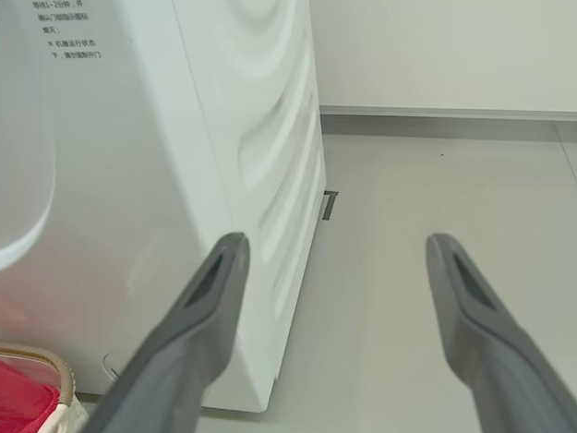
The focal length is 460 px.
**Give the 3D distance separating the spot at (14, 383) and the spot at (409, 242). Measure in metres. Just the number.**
0.573

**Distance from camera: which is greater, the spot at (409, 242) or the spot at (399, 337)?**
spot at (409, 242)

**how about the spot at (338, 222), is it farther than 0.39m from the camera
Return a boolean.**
true

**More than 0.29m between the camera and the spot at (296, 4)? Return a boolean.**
true

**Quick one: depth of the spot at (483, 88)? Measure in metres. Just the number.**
0.854

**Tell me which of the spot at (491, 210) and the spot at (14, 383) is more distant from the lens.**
spot at (491, 210)

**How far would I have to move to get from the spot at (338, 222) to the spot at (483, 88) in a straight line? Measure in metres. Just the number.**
0.386

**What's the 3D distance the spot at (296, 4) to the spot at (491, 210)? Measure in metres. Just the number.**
0.472

